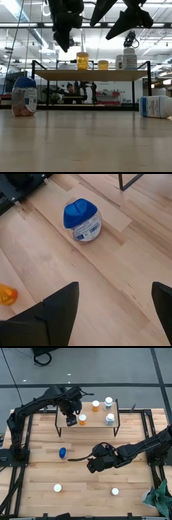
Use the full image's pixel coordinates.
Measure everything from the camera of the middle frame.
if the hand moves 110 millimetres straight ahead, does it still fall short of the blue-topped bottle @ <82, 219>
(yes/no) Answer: yes
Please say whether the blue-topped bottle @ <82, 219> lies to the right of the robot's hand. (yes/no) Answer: no
